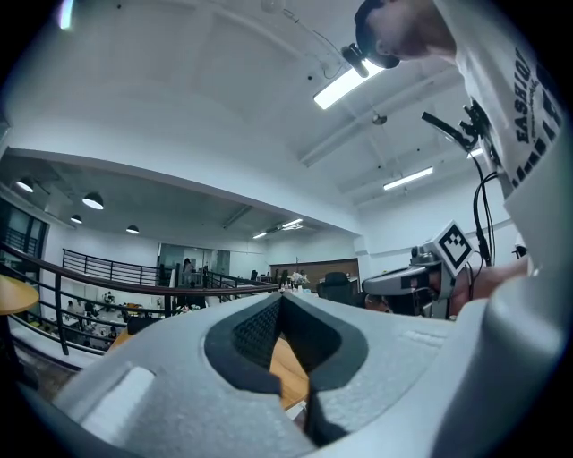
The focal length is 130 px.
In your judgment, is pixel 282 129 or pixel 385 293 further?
pixel 282 129

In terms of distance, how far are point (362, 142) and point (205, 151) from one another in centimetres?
294.8

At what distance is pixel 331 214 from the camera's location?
3154 millimetres

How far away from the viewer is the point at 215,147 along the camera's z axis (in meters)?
1.644

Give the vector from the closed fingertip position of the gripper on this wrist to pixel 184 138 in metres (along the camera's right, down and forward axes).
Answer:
(-1.323, -1.234, 1.258)

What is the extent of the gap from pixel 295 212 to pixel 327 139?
1.550 meters

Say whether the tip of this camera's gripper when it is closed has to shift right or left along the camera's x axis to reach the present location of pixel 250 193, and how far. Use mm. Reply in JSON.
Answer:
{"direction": "left", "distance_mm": 477}

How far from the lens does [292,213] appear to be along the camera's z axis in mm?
2350

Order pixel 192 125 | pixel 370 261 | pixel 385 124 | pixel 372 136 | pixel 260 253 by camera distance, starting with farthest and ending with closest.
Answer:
pixel 260 253 > pixel 370 261 > pixel 372 136 > pixel 385 124 > pixel 192 125

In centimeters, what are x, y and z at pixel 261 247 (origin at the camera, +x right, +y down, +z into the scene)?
(-113.9, 106.2, 686.0)

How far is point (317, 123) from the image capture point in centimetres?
215.0

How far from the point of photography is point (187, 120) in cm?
141.3

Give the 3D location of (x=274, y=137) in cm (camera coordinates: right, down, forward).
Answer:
(-19.3, -181.4, 244.5)

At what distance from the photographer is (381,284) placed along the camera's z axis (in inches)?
6.73

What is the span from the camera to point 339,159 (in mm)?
2917

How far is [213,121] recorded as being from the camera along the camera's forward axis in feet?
5.545

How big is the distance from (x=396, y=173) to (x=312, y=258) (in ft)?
14.116

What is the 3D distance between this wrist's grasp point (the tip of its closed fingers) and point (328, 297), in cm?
182.9

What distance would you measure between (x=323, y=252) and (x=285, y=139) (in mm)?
4346

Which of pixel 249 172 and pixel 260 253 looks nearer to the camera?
pixel 249 172

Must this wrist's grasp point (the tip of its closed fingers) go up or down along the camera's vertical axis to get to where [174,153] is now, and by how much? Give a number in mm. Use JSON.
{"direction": "up", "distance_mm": 942}

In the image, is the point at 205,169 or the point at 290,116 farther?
the point at 290,116

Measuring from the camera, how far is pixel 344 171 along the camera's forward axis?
129.26 inches

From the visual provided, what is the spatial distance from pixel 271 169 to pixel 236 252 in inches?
200.34

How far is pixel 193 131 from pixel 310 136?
2105mm

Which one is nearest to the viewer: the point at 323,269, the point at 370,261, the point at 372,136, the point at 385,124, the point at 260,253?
the point at 385,124

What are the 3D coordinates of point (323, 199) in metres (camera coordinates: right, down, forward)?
(0.942, -0.662, 3.113)
